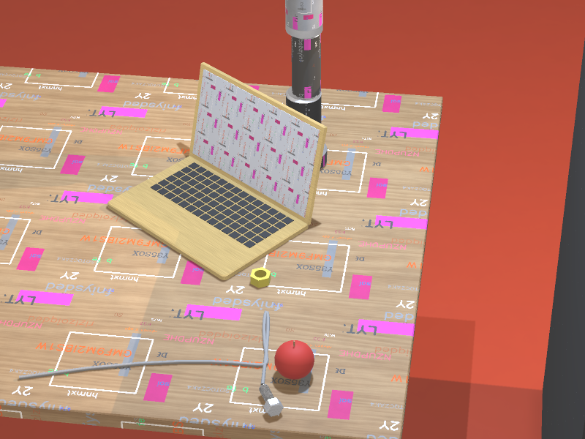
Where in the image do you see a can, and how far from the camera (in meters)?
[306,67], 2.789 meters

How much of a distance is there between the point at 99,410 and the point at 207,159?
2.175 ft

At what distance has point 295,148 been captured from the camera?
2.747 meters

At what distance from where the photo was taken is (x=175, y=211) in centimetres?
280.9

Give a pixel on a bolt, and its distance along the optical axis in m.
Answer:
(270, 402), 2.392 m

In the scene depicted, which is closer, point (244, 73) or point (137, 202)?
point (137, 202)

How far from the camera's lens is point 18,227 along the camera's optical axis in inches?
110.04

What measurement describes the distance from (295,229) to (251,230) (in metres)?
0.079

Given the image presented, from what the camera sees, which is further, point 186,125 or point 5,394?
point 186,125

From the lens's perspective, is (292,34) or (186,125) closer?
(292,34)

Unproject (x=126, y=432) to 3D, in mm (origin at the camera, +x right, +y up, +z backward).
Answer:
(-373, -477, -3483)

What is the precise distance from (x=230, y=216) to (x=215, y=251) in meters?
0.103

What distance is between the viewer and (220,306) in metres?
2.614

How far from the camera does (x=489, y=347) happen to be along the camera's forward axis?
3699 millimetres

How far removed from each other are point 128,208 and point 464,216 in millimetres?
1498

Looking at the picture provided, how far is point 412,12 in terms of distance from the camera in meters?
4.984

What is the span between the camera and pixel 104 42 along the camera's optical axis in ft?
15.915

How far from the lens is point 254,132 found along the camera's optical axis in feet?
9.217

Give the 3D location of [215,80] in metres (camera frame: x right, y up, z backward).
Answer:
(-0.142, 0.254, -2.847)
